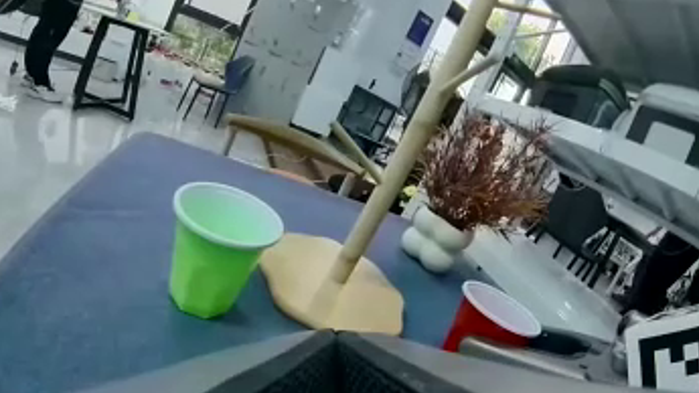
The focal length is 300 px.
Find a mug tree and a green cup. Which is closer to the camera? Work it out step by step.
Mug tree: at (424, 128), depth ~ 25.2 cm
Green cup: at (221, 250), depth ~ 17.0 cm
Comparison: 17.0 < 25.2
Answer: green cup
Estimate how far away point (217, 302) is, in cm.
19.6
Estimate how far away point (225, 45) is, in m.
3.531
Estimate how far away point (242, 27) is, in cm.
347.2
